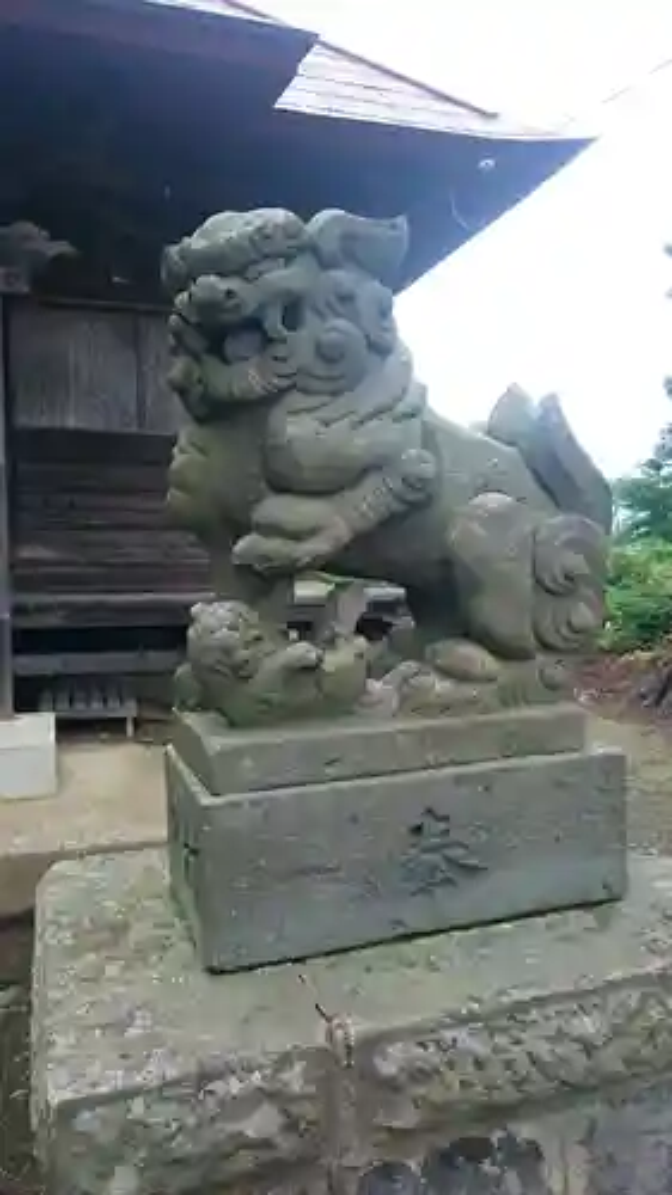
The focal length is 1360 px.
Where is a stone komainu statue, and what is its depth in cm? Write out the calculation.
Position in the image: (369, 467)
Edge pixels: (173, 247), (556, 691)
Size in pixels = sqrt((556 - 173)^2 + (691 - 247)^2) = 586 px
Physical size: about 90.1 cm
Distance from the camera = focal length * physical size / size in pixels = 1360 * 90.1 / 586 = 209.1 cm
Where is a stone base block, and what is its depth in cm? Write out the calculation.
Position in the image: (388, 830)
Edge pixels: (173, 854), (622, 806)
Size in pixels = sqrt((622 - 173)^2 + (854 - 806)^2) = 452 px
Physical size: about 68.3 cm
Distance from the camera = focal length * physical size / size in pixels = 1360 * 68.3 / 452 = 205.5 cm
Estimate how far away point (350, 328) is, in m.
2.050
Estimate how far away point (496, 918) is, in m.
2.119
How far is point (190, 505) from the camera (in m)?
2.103
